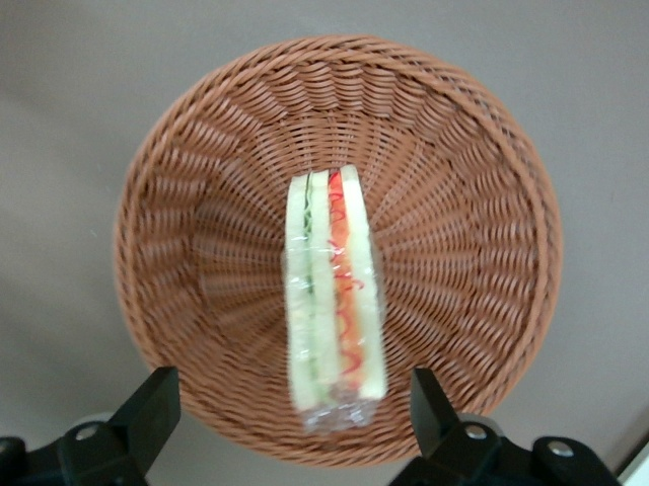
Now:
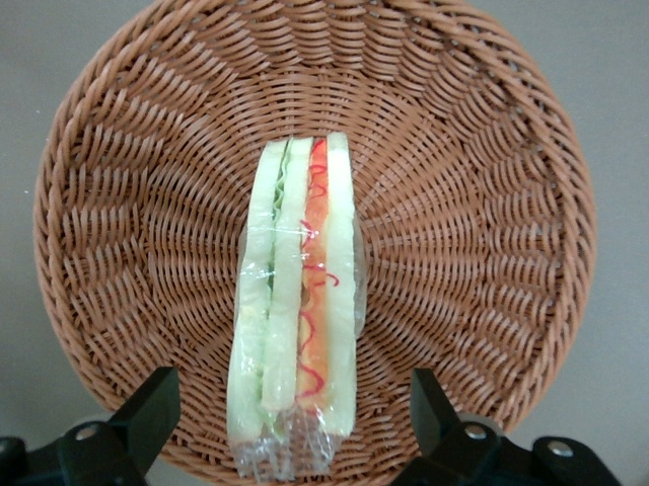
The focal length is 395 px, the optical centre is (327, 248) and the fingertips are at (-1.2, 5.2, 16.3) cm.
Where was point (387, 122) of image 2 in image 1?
[387, 150]
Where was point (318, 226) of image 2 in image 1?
[343, 244]
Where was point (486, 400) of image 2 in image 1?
[487, 369]
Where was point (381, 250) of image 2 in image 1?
[392, 255]
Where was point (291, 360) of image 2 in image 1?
[335, 347]
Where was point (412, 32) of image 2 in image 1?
[400, 83]
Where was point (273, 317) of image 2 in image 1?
[317, 317]
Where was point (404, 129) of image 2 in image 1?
[401, 154]
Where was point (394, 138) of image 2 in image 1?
[394, 163]
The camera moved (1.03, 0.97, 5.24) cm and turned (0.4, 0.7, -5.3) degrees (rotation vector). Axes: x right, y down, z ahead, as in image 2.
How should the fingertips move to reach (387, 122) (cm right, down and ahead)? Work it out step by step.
In image 1: (387, 150)
Lens distortion: small
Without the rotation = (387, 150) rotated by (-0.4, -0.7, 5.3) degrees = (391, 159)
Disparity in y = 159 - 122 = 37 px
Pixels from centre = 159 - 248 = -89 px
Depth = (focal length * move down - pixels from centre * move ahead) / disparity = (395 * 0.97 - (-89) * 5.24) / 37 = (383.15 - (-466.36)) / 37 = 849.51 / 37 = 23.0 cm
Right of the camera = (x - centre x) * depth / focal length = (387 - 327) * 23.0 / 395 = 3.5 cm
Down from the camera = (y - centre y) * depth / focal length = (122 - 248) * 23.0 / 395 = -7.3 cm
Offset = (right, down, depth) - fingertips = (3.5, -7.3, 23.0) - (-1.2, 5.2, 16.3) = (4.7, -12.5, 6.7) cm
Between the fingers? no
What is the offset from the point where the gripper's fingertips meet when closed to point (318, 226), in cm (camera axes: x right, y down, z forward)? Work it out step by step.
In image 1: (343, 244)
Lens distortion: small
Without the rotation = (343, 244) rotated by (-0.4, -0.7, 5.3) degrees = (338, 248)
Disparity in y = 248 - 226 = 22 px
Pixels from centre = 248 - 248 = 0 px
Depth = (focal length * move down - pixels from centre * move ahead) / disparity = (395 * 0.97 - 0 * 5.24) / 22 = (383.15 - 0) / 22 = 383.15 / 22 = 17.4 cm
Right of the camera = (x - centre x) * depth / focal length = (318 - 327) * 17.4 / 395 = -0.4 cm
Down from the camera = (y - centre y) * depth / focal length = (226 - 248) * 17.4 / 395 = -1.0 cm
Offset = (right, down, depth) - fingertips = (-0.4, -1.0, 17.4) - (-1.2, 5.2, 16.3) = (0.8, -6.2, 1.1) cm
Between the fingers? no
